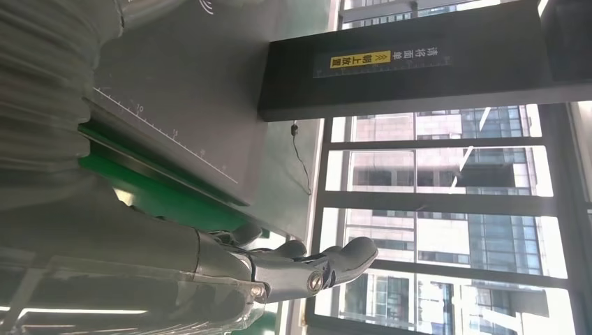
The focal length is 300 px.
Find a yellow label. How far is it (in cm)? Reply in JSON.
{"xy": [368, 58], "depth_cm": 45.2}
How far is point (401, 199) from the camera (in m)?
3.306
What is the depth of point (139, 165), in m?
0.326
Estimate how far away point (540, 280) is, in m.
2.443
